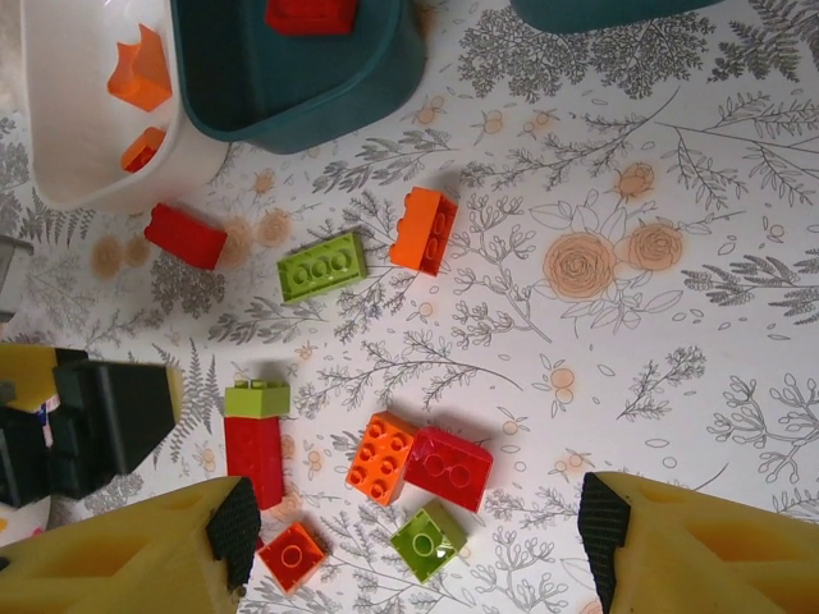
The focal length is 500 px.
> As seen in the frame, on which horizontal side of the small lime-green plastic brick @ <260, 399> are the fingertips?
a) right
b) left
a) right
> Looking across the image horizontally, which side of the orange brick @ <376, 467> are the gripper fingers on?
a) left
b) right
b) right
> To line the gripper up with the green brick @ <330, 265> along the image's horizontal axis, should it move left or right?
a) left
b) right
a) left
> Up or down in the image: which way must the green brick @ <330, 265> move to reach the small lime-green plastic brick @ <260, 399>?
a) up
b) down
b) down
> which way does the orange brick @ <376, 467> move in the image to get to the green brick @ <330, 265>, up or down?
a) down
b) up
b) up
